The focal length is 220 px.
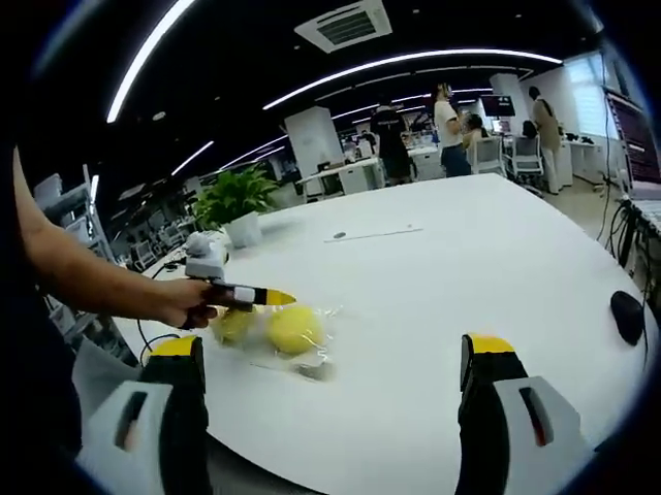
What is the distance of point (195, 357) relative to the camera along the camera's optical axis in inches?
3.14

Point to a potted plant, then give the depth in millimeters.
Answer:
[240,202], 799 millimeters

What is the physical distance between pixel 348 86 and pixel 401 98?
4.607 ft

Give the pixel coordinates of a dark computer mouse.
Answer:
[625, 317]

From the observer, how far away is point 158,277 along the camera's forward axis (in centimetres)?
90.8

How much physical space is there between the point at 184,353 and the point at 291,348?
0.23m

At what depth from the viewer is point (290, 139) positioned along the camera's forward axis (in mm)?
5050

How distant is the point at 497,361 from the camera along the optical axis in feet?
0.20

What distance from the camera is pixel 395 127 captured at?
7.504ft

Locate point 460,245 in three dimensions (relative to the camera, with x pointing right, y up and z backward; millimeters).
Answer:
(275, -3, -412)

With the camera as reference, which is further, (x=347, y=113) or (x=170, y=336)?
(x=347, y=113)

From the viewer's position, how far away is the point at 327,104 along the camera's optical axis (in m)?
4.82

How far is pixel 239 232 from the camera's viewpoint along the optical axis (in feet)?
2.71

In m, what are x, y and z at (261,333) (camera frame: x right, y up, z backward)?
(-0.125, -0.158, -0.350)

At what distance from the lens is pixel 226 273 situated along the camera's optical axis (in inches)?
25.98

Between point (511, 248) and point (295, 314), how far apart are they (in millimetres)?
434

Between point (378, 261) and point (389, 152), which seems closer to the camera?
point (378, 261)

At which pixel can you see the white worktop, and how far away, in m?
(444,278), 0.339 m

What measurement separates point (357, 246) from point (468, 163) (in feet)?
7.45

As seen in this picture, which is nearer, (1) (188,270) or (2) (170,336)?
(1) (188,270)
